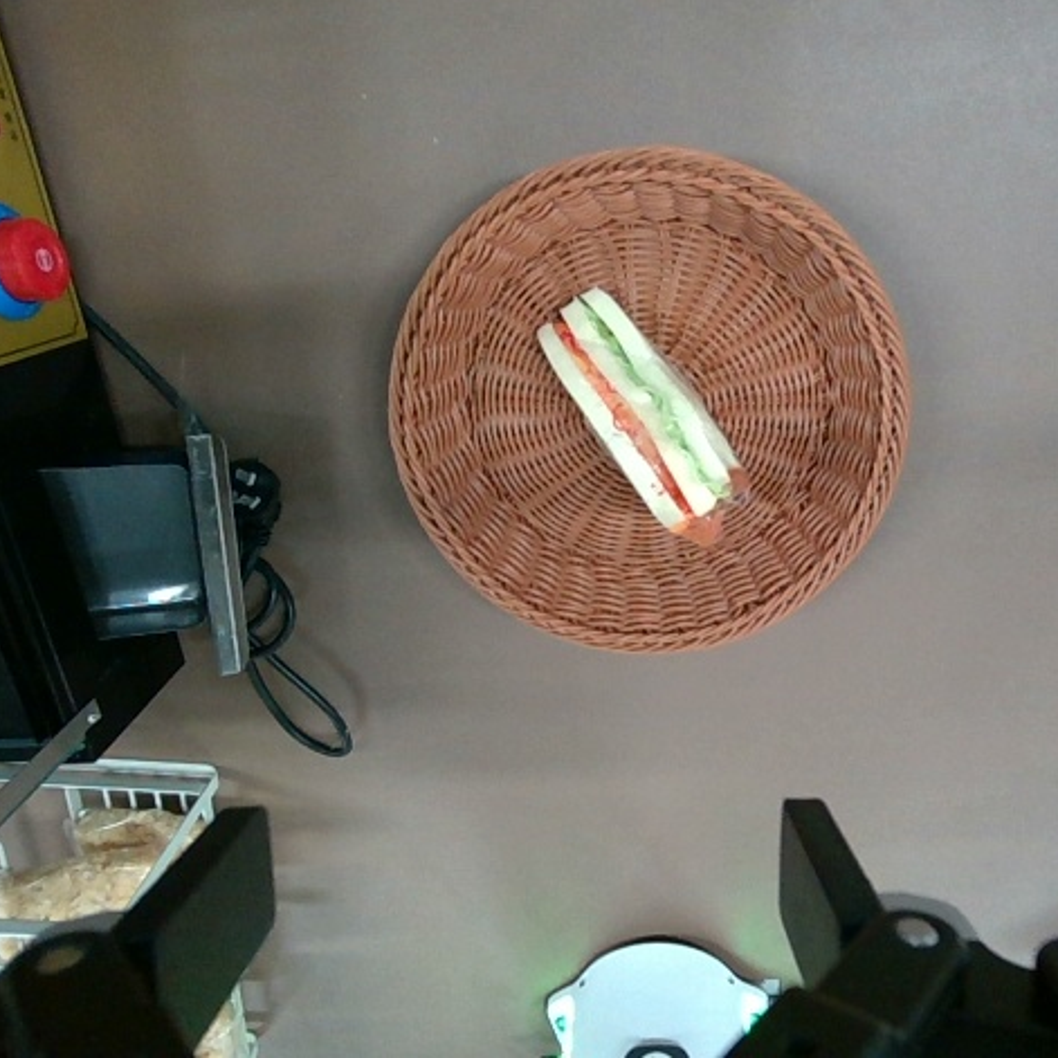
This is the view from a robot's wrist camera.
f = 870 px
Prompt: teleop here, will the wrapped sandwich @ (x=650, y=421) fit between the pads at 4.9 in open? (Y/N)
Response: Y

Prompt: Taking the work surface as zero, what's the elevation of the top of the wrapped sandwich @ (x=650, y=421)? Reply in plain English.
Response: It reaches 5.3 in.

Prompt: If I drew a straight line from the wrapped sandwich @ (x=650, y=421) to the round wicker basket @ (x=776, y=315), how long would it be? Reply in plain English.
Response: roughly 4.7 in

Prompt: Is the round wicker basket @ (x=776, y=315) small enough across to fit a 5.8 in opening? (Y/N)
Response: N

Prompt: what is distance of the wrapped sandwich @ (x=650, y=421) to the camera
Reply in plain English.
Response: Maybe 17.7 in.

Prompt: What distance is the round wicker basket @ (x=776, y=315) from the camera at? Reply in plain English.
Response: The camera is 20.1 in from the round wicker basket @ (x=776, y=315).

